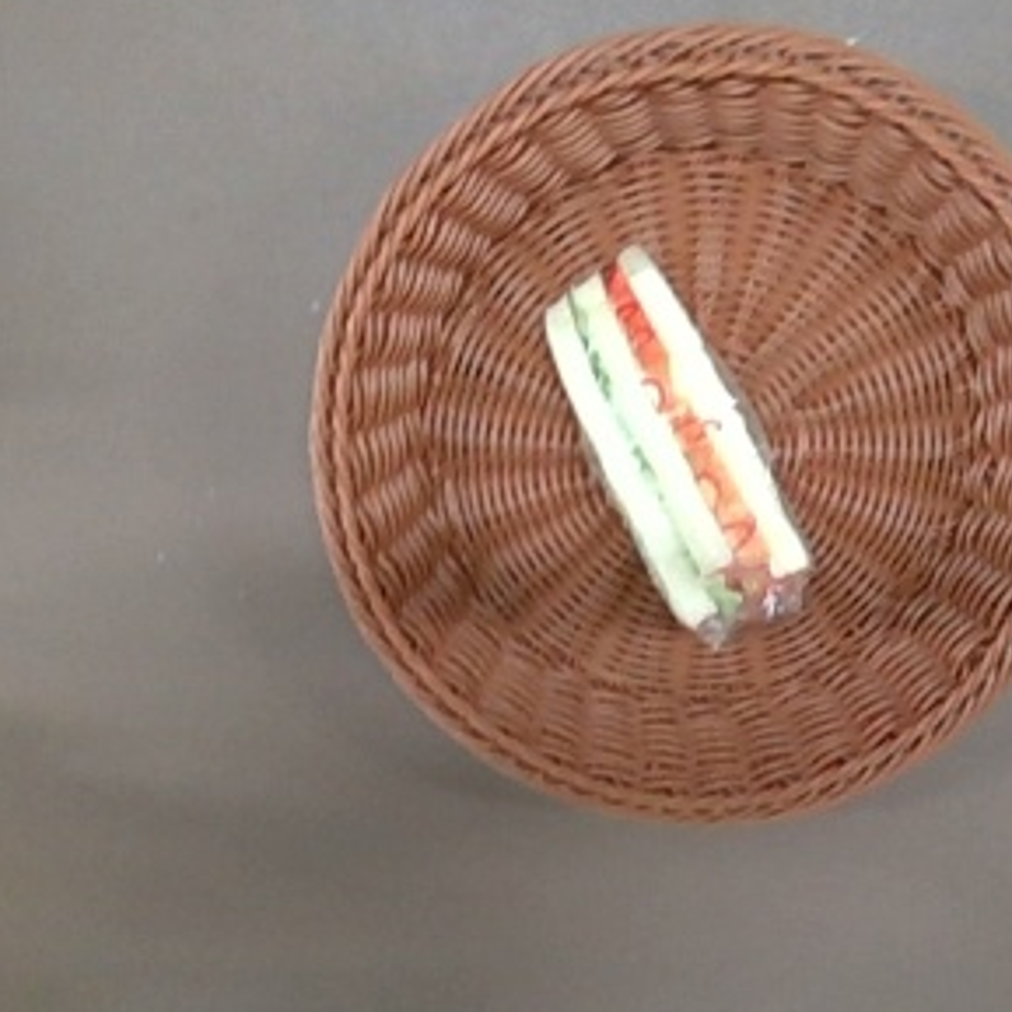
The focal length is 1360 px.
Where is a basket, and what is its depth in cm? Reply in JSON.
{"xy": [870, 264], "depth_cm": 51.8}
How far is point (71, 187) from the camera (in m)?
0.53
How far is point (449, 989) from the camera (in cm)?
63.6
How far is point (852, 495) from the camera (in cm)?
54.8
